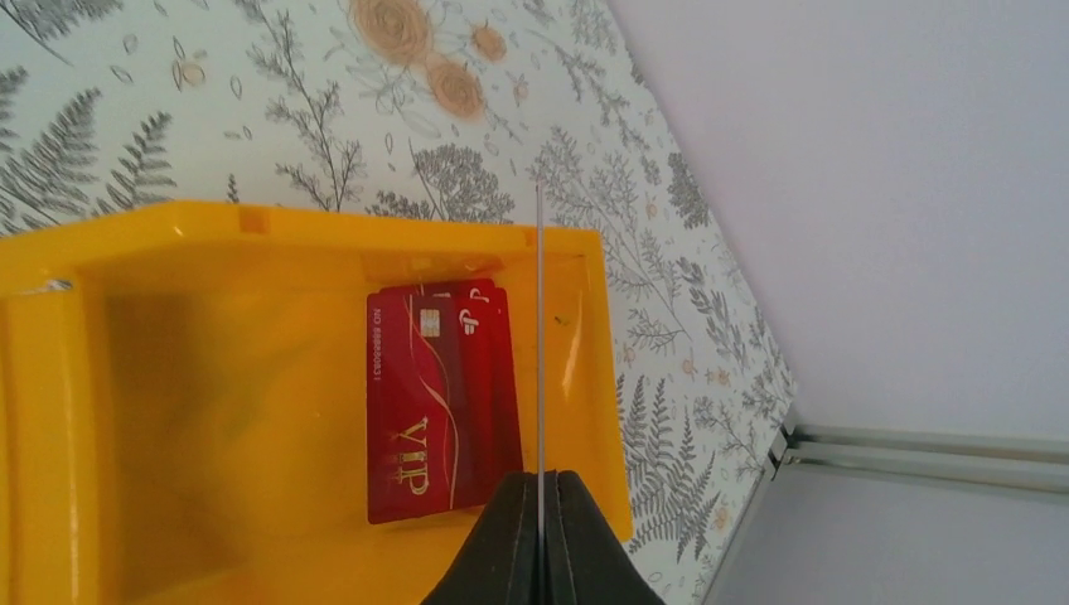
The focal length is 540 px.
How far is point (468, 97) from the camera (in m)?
0.28
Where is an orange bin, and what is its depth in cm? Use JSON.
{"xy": [183, 322], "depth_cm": 18.6}
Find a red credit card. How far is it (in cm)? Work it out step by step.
Pixel: (421, 469)
Opposite edges: (416, 297), (421, 516)
Size in the image = sqrt((421 - 416)^2 + (516 - 297)^2) = 219 px
Actual size ≈ 8.5 cm
Distance from the camera = focal length * actual size / size in the image = 540 * 8.5 / 219 = 21.0 cm
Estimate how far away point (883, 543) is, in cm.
38.1
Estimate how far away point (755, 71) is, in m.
0.33
